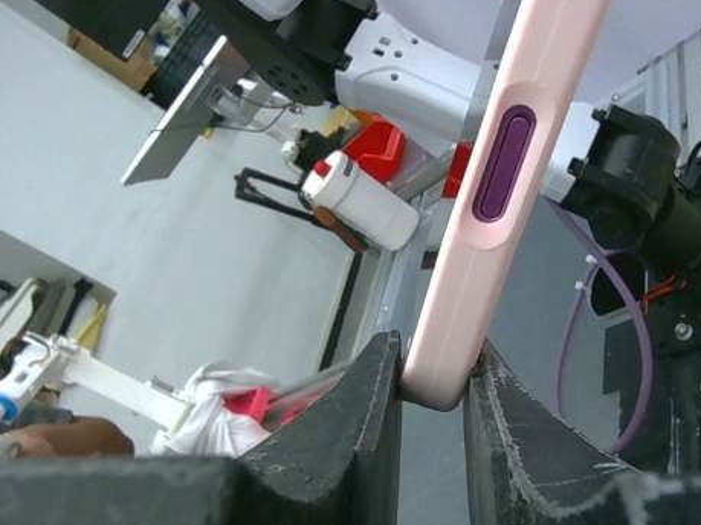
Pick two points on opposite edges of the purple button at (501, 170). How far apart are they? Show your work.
Physical span ≈ 1.9 cm
Edges: (484, 221), (524, 106)
Span in the image = √((524 - 484)² + (221 - 106)²) = 122 px
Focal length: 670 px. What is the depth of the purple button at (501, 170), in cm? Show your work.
Depth = focal length · physical span / span in the image = 670 · 1.9 / 122 = 10.4 cm
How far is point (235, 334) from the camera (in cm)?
277.2
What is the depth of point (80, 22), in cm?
106.0
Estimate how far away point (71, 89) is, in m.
2.63
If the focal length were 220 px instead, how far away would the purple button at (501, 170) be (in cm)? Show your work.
Depth = focal length · physical span / span in the image = 220 · 1.9 / 122 = 3.4 cm
